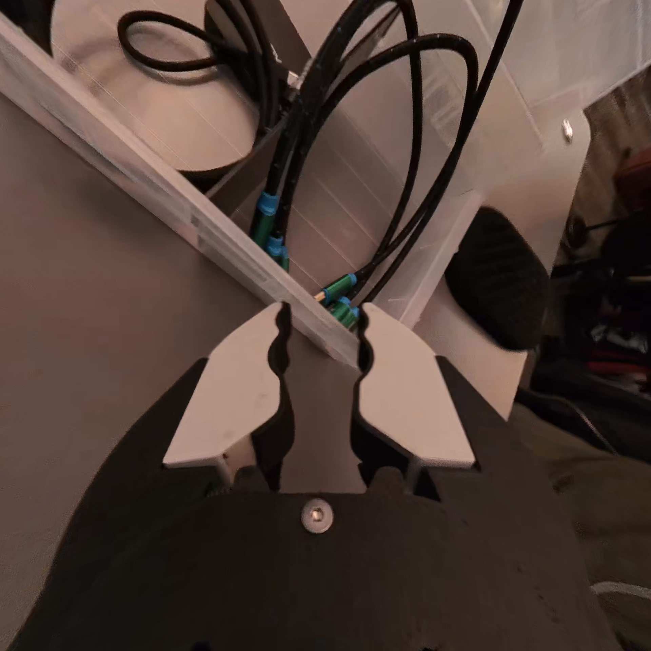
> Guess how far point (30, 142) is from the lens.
The camera is 14.9 centimeters from point (30, 142).
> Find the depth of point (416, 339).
I'd say 10.1 centimeters.
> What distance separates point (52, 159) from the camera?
15.3 centimeters, roughly.
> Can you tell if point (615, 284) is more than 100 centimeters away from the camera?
yes
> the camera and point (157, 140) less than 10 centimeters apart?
no
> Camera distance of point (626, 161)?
Depth: 221.0 centimeters.
